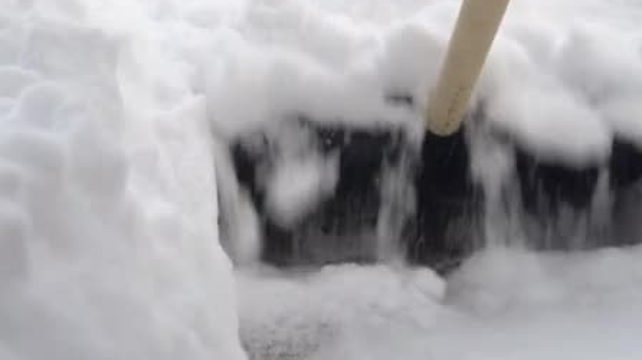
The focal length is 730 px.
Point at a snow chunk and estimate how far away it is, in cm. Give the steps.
Pixel: (552, 124)
Endpoints: (490, 98), (609, 149)
Apparent size = sqrt((609 - 490)**2 + (149 - 98)**2) = 129 px
Physical size ~ 13.0 cm
Distance from the camera = focal length * physical size / apparent size = 730 * 13.0 / 129 = 73.6 cm
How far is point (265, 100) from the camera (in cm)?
71.2
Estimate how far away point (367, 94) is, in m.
0.722
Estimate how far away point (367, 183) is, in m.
0.733
